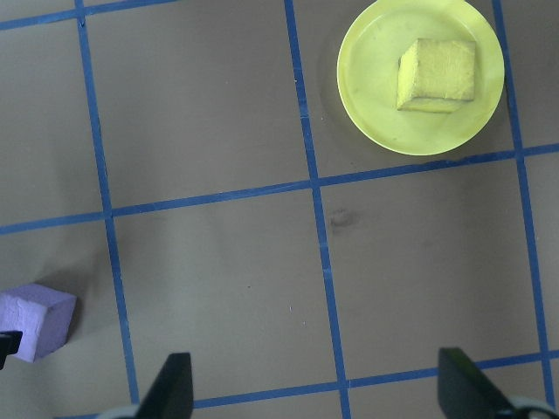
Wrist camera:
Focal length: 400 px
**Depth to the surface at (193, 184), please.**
46.9cm

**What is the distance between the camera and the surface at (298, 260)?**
47.0cm

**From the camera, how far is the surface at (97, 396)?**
47.8cm

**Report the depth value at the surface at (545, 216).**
46.4cm

